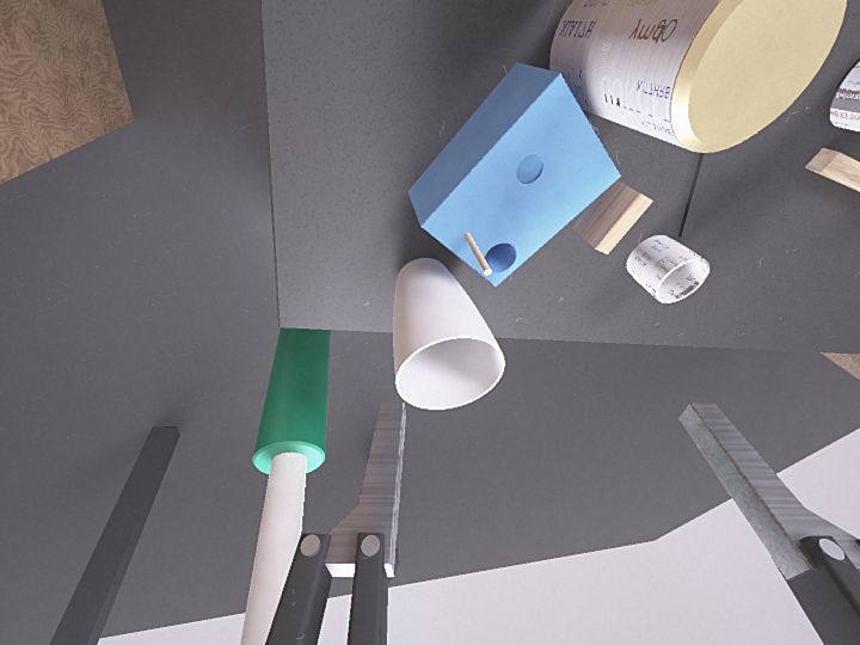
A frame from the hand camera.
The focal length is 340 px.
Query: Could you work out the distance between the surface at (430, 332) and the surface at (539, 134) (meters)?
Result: 0.132
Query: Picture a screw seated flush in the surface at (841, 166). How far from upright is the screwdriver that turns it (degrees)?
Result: 0
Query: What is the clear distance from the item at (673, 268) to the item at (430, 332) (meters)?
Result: 0.181
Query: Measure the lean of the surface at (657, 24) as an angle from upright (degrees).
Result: 0
